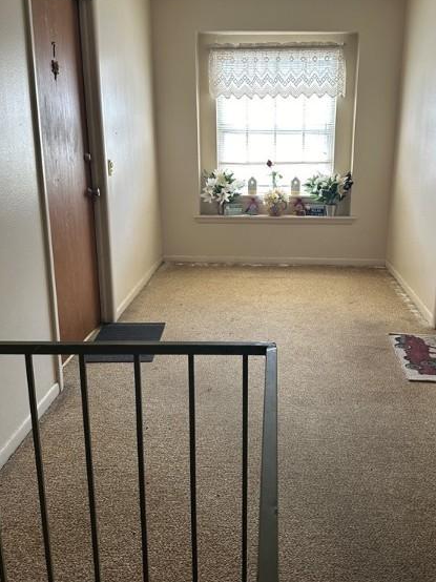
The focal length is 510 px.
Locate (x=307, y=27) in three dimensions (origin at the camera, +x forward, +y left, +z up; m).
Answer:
(4.44, -0.81, 2.40)

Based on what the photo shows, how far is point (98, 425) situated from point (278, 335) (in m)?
1.41

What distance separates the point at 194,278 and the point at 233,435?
2484 mm

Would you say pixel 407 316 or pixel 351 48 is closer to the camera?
pixel 407 316

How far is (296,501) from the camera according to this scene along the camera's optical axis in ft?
6.39

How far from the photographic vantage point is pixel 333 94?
4.78 meters

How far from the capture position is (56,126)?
2.85m

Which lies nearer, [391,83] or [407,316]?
[407,316]

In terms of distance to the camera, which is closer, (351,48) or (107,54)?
(107,54)

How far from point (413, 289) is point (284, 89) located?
7.58 ft

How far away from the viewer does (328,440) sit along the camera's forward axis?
2.31 meters

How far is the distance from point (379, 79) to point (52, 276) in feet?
11.6

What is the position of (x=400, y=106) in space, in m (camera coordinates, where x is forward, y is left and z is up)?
(4.44, -1.67, 1.69)

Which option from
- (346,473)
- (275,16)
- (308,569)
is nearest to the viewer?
(308,569)

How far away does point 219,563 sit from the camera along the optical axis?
168 centimetres

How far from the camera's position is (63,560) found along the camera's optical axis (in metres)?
1.72

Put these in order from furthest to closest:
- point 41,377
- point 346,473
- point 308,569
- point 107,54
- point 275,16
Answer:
point 275,16 > point 107,54 > point 41,377 > point 346,473 > point 308,569

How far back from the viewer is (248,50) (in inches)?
188

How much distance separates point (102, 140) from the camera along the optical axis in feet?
11.1

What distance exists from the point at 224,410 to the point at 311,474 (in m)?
0.61

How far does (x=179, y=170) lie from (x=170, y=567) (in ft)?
12.8

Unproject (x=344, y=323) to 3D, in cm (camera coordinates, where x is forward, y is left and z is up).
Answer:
(363, -92, -23)

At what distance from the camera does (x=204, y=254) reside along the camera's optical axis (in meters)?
5.21
